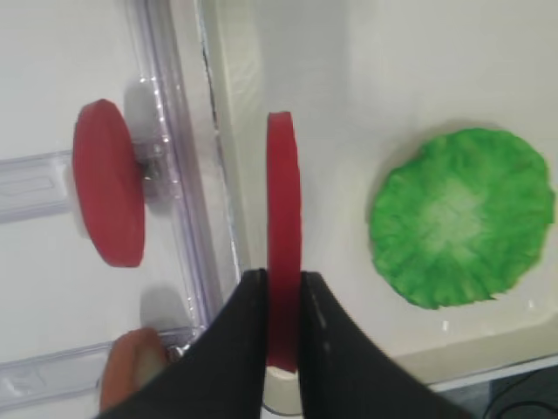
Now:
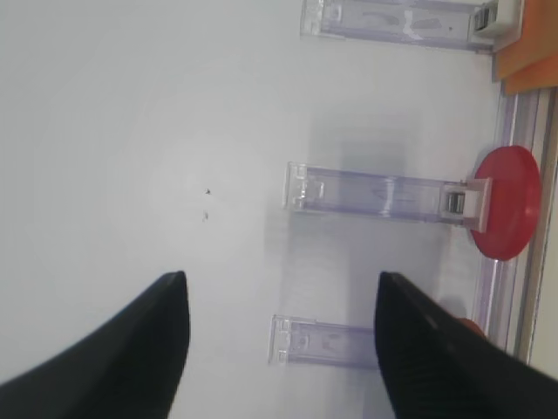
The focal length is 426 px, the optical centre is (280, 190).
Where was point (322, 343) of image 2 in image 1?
[12, 385]
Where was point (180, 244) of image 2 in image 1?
out of view
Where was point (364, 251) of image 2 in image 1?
[16, 269]
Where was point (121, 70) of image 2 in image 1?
out of view
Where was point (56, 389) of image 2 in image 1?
on the gripper
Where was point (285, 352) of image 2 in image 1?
out of view
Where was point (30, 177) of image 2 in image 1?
out of view
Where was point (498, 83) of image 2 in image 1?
out of view
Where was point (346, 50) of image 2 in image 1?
out of view
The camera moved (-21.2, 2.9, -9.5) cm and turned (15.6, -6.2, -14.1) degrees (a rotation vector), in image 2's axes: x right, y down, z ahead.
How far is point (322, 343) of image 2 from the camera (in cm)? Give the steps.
Same point in image 1: (12, 385)
Lens distortion: small
With the camera's turn undone = (12, 385) rotated by (-15.6, 6.2, 14.1) degrees = (-18, 449)
Shift in x = -18 − 322 = -340 px
Pixels from centre = -18 − 280 = -298 px
Depth = (focal length × move right − pixels from centre × move ahead) ÷ shift = (426 × (-21.2) − (-298) × (-9.5)) ÷ (-340) = (-9031.2 − 2831) ÷ (-340) = -11862.2 ÷ (-340) = 34.9 cm
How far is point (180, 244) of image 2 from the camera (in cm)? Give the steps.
Same point in image 1: out of view, so can't triangulate
Depth by eye ≈ 34.7 cm
